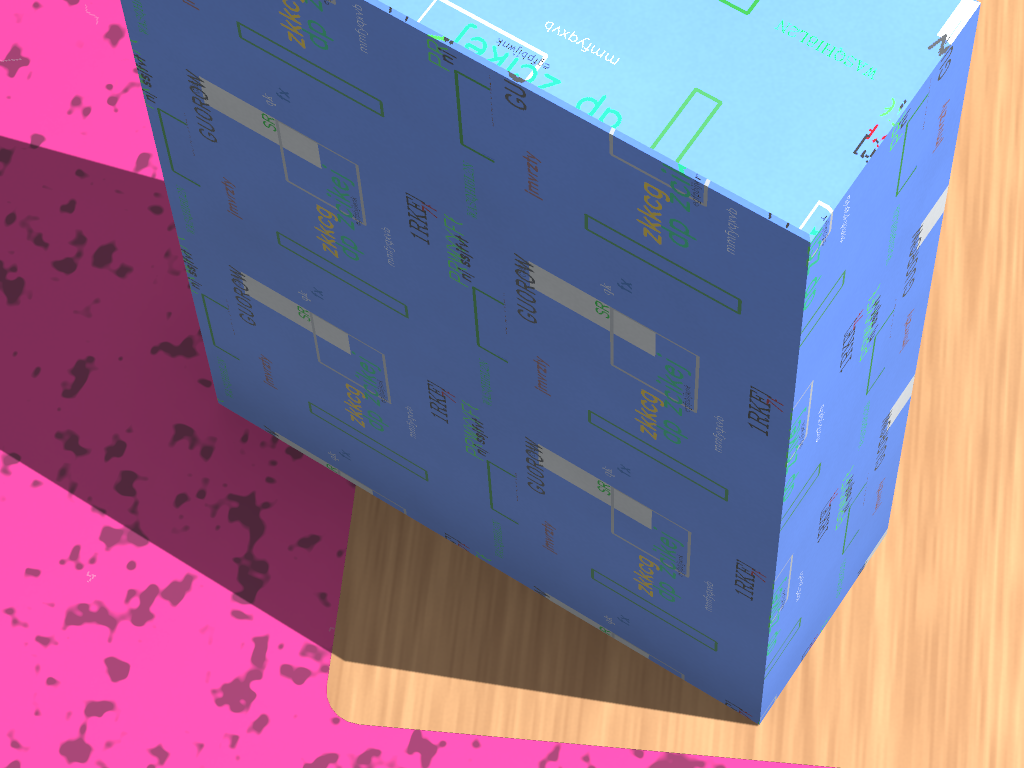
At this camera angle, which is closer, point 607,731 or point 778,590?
point 778,590

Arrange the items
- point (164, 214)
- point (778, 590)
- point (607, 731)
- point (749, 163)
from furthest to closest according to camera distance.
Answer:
point (164, 214) → point (607, 731) → point (778, 590) → point (749, 163)

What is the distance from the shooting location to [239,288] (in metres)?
0.666

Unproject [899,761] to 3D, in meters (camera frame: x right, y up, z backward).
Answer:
(0.084, -0.081, -0.686)

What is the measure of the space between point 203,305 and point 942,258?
177 millimetres

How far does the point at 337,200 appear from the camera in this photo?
1.970 feet

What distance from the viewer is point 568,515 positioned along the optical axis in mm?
658

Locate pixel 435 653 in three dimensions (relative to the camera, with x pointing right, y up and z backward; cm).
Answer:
(-1.7, -5.9, -70.1)

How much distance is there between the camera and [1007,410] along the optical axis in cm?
72.4

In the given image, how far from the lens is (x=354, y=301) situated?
635mm

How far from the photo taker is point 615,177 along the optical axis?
527mm

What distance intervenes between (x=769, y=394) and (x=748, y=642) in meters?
0.111

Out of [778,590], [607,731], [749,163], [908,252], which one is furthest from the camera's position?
[607,731]

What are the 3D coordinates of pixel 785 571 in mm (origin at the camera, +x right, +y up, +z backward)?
(54, -37, -627)

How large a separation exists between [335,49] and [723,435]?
0.102 meters

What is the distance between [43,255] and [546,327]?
20.0 centimetres

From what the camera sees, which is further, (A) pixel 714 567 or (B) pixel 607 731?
(B) pixel 607 731

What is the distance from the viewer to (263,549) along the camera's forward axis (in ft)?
2.342

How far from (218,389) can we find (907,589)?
0.530 feet

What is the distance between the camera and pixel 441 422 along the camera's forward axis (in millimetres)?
659

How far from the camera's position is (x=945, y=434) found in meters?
0.722

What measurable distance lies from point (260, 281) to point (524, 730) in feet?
0.382

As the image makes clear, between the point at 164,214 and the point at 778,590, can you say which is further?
the point at 164,214
